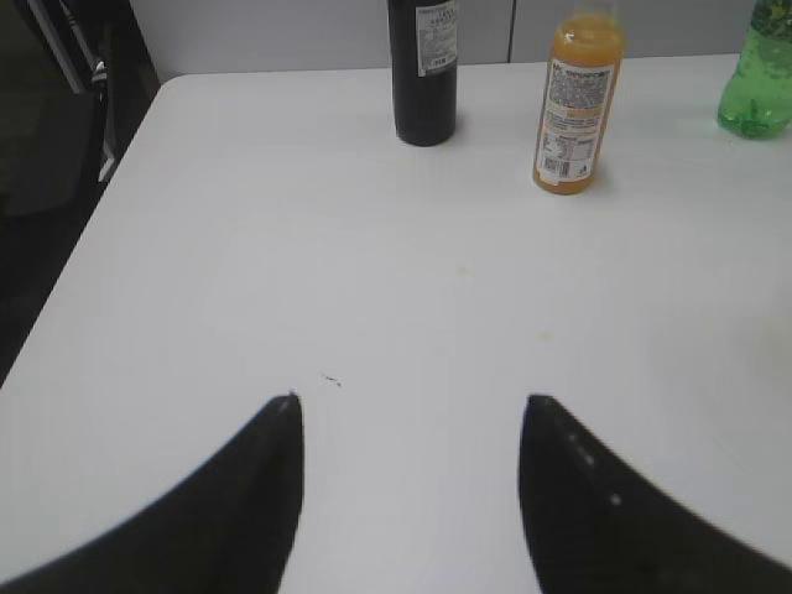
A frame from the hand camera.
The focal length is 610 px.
Prompt: To make the centring error on the juice bottle located at <578, 104> worse, should the camera be rotated right or left?
Response: Left.

Prompt: If a tag for the gripper must sit beside it facing the juice bottle located at <578, 104>, should it go on the gripper's left or right side?
Response: Right.

